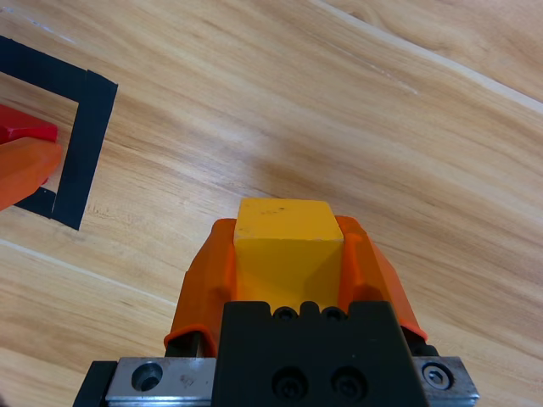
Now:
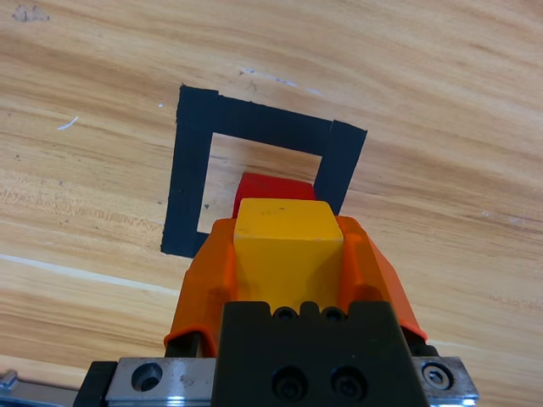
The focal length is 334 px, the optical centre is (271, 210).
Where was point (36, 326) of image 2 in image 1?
out of view
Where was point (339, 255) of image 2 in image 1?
moved
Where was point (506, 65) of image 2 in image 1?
[236, 44]
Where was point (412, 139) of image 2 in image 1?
[159, 99]
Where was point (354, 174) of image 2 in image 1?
[109, 126]
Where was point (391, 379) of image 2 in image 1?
on the gripper
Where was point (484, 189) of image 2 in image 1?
[230, 159]
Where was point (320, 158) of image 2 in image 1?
[77, 104]
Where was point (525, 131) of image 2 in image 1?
[259, 107]
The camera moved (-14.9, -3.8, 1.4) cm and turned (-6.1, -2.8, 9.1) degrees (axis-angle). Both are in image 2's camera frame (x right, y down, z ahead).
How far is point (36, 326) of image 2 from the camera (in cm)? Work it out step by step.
In image 1: out of view, so can't triangulate
Depth ≈ 24.0 cm
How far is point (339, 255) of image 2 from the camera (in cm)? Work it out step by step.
In image 1: it moved, so can't triangulate
Depth ≈ 12.1 cm
